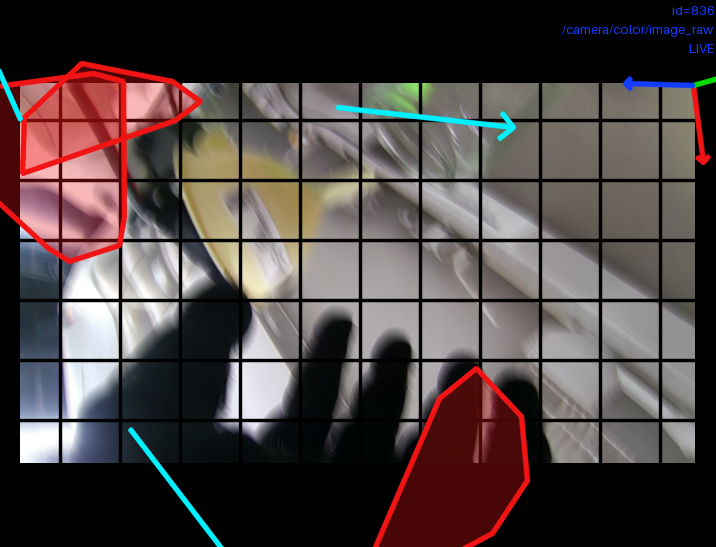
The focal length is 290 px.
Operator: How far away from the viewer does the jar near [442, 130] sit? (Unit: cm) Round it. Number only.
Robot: 19
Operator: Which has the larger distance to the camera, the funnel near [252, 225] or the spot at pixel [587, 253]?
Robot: spot at pixel [587, 253]
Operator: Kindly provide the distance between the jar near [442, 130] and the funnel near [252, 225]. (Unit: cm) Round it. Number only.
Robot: 14
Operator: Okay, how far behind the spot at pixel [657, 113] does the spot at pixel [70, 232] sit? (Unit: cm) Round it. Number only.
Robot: 301
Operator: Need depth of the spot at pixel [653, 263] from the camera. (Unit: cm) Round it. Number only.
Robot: 33
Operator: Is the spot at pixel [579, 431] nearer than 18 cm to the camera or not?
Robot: no
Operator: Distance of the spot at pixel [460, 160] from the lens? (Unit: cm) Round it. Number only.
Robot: 20
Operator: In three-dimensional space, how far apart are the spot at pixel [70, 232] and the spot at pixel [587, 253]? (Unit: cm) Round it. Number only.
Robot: 452
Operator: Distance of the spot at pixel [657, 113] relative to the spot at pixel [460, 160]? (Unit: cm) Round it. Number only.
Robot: 15
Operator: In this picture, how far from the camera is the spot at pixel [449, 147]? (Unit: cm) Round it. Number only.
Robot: 20
